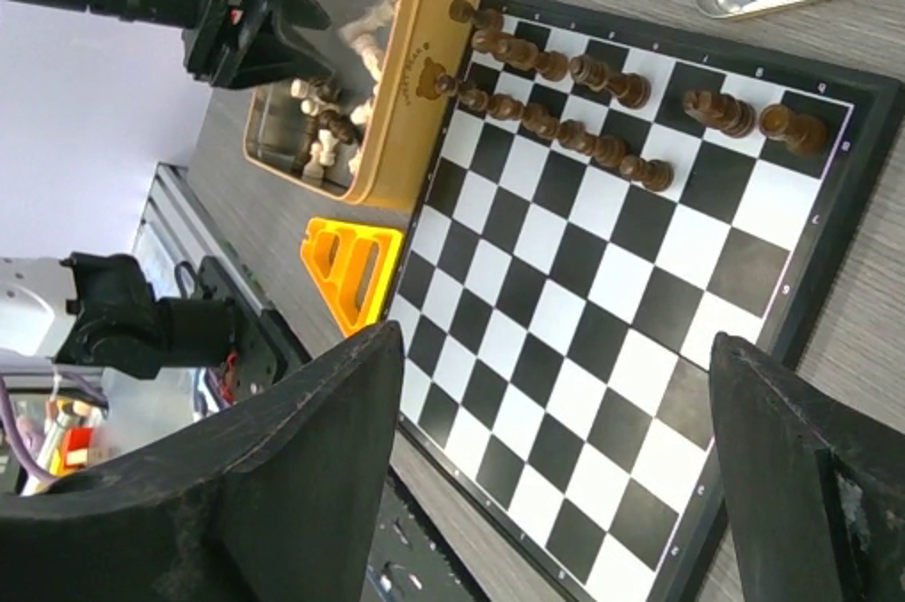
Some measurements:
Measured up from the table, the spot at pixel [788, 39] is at 0.00 m.
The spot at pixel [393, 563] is 0.00 m above the table.
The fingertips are 0.21 m off the table.
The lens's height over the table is 0.31 m.
